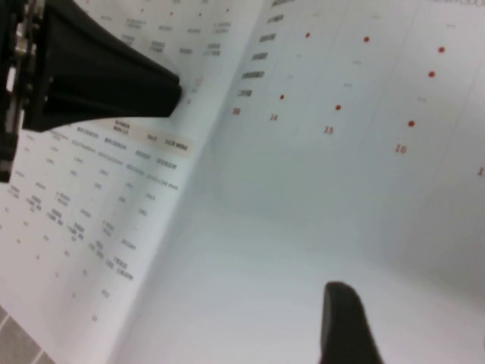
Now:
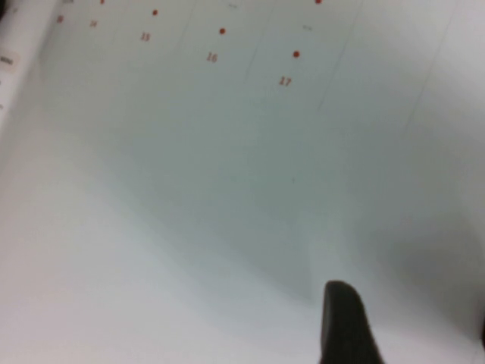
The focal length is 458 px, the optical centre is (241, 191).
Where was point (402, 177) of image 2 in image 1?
out of view
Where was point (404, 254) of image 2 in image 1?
out of view
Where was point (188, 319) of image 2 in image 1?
out of view
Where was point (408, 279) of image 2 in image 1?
out of view
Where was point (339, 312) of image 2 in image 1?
on the gripper
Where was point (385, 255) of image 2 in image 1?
out of view
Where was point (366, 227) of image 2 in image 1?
out of view
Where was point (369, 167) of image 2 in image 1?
out of view
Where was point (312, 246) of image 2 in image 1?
out of view
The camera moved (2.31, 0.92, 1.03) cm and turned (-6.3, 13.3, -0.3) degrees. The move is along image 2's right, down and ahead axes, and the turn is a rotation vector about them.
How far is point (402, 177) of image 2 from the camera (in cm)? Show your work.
Match in image 1: out of view, so can't triangulate
Depth by eye ≈ 12.9 cm
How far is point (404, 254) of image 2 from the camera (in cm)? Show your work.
Match in image 1: out of view, so can't triangulate
Depth by eye ≈ 12.8 cm
